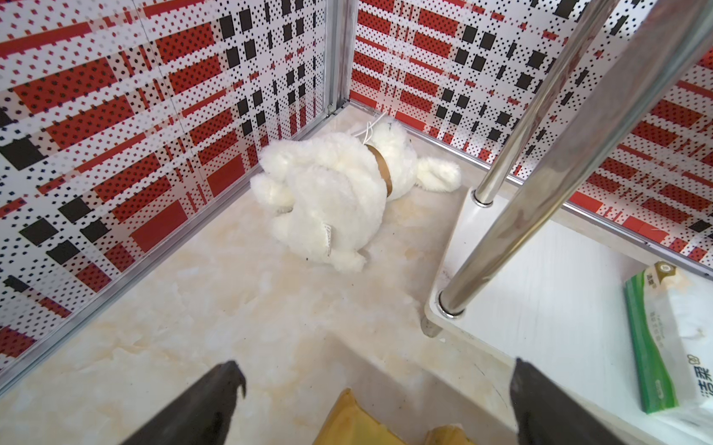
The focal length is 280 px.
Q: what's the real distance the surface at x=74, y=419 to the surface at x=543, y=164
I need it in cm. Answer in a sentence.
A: The surface at x=543, y=164 lies at a distance from the surface at x=74, y=419 of about 40.6 centimetres.
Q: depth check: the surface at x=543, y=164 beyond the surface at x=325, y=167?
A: No.
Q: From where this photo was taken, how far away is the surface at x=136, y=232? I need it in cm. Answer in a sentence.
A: Looking through the camera, the surface at x=136, y=232 is about 37.2 centimetres away.
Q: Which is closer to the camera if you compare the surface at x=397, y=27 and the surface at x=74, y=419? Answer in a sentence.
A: Between the surface at x=397, y=27 and the surface at x=74, y=419, the one more in the foreground is the surface at x=74, y=419.
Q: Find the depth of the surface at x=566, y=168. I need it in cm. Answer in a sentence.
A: The estimated depth of the surface at x=566, y=168 from the camera is 14.2 centimetres.
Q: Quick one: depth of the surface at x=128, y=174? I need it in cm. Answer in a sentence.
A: Judging by eye, the surface at x=128, y=174 is 32.8 centimetres from the camera.
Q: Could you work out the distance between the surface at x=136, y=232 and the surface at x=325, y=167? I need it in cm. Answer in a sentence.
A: The surface at x=136, y=232 and the surface at x=325, y=167 are 26.0 centimetres apart.
